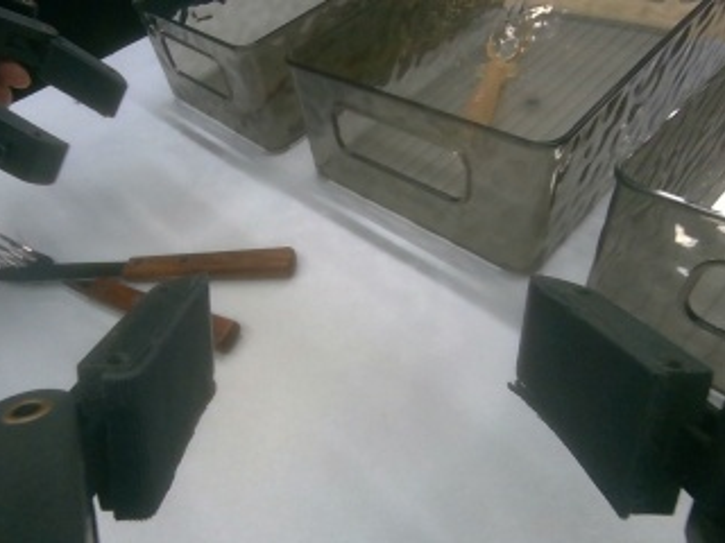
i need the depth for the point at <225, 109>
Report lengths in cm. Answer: 34.2 cm
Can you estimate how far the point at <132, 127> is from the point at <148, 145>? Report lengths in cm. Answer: 3.8 cm
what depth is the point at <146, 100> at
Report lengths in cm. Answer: 40.9 cm
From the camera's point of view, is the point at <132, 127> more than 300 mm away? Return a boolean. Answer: true
